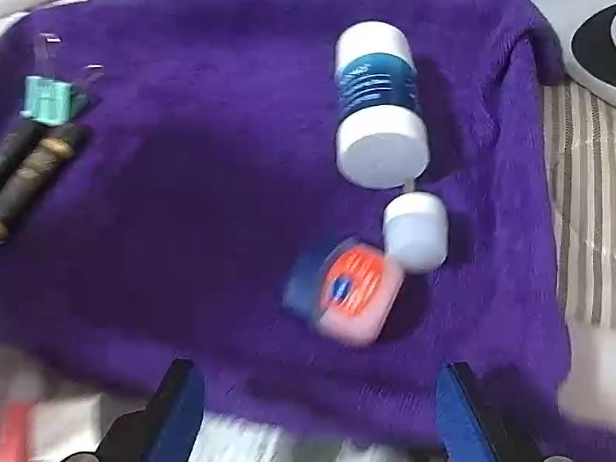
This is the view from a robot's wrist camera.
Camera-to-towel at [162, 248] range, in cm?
20.4 centimetres.
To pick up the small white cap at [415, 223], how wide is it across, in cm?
2.3 centimetres.
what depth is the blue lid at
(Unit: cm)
16.7 centimetres.
